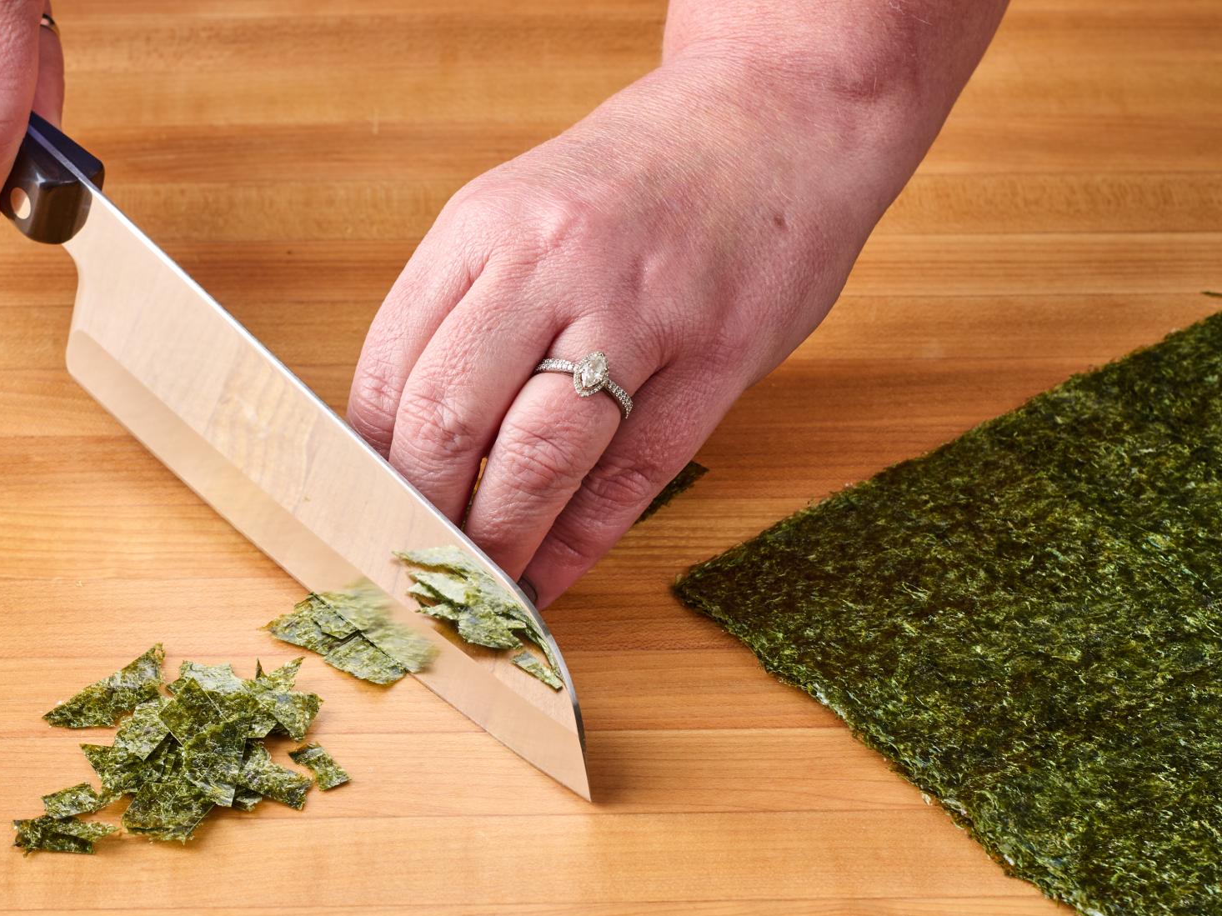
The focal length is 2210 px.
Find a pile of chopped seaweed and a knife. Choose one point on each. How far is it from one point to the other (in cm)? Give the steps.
Pile of chopped seaweed: at (180, 750), depth ~ 46.7 cm
Knife: at (265, 440), depth ~ 49.6 cm
Offset in the image plane ~ 6.9 cm
Depth offset = 49.6 - 46.7 = 2.9 cm
Straight-line distance = sqrt(offset in the image plane**2 + depth offset**2) = sqrt(6.9**2 + 2.9**2) = 7.5 cm
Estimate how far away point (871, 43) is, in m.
0.518
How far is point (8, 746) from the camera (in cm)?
47.2
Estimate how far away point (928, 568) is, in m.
0.497
